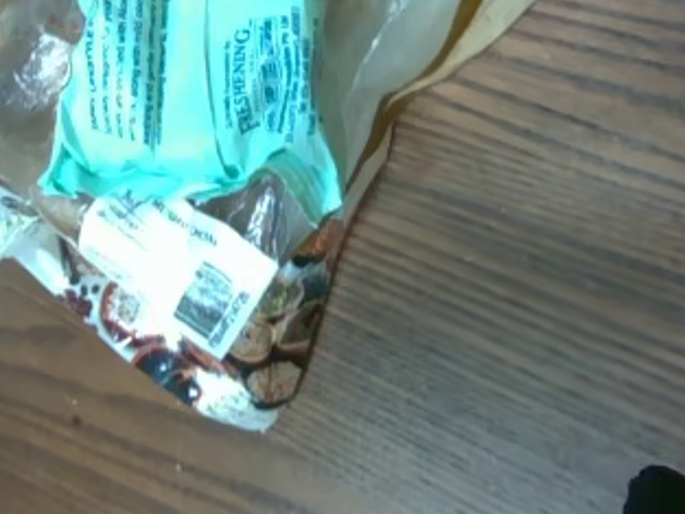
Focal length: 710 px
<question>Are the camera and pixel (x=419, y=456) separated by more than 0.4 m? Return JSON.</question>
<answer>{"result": false}</answer>
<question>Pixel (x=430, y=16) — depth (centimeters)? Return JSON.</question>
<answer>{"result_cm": 15.0}</answer>
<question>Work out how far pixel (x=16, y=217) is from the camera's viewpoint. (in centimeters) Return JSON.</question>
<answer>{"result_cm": 19.3}</answer>
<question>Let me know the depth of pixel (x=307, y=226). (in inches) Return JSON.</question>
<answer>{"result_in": 6.6}</answer>
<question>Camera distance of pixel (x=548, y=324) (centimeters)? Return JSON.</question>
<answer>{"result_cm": 17.5}</answer>
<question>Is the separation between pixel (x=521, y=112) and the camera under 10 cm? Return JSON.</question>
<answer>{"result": false}</answer>
